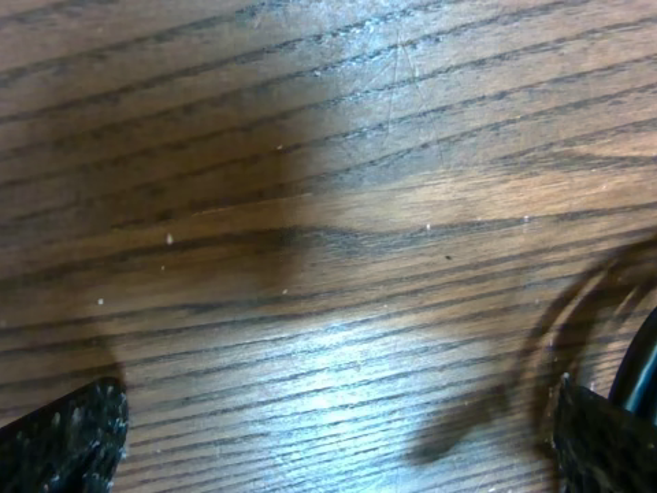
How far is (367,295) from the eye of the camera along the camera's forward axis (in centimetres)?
10.2

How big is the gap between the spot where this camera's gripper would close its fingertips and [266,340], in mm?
22

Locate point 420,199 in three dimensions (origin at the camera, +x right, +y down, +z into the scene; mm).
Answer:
(20, -10, 97)

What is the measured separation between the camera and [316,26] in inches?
3.32

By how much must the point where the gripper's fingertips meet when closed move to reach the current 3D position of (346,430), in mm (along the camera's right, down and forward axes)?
(2, 13, 17)

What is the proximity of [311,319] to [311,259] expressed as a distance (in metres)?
0.01

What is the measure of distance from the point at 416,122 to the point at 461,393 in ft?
0.23

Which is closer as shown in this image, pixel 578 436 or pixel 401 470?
pixel 578 436

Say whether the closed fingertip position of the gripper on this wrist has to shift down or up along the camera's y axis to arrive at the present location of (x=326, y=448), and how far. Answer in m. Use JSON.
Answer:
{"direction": "down", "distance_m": 0.018}

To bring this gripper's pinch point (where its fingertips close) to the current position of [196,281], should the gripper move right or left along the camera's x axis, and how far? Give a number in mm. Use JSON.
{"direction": "left", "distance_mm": 31}

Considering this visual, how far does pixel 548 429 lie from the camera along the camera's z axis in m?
0.12

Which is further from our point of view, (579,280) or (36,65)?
(579,280)

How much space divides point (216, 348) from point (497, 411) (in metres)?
0.08

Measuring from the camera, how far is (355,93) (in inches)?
3.50

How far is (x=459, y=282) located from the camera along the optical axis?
0.10 metres

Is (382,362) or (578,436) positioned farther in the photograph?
(382,362)

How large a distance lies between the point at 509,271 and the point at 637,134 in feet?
0.14

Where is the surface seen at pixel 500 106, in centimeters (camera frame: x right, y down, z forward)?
(3.7, -3.0, 9.4)

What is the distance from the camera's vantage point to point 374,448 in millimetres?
115

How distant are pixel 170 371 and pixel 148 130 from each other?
52mm

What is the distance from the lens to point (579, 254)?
107mm

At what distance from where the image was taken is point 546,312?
0.11 m

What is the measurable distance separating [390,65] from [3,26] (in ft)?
0.23

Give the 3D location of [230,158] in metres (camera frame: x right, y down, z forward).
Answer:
(-0.019, -0.017, 0.089)

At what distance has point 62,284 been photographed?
9.1 cm
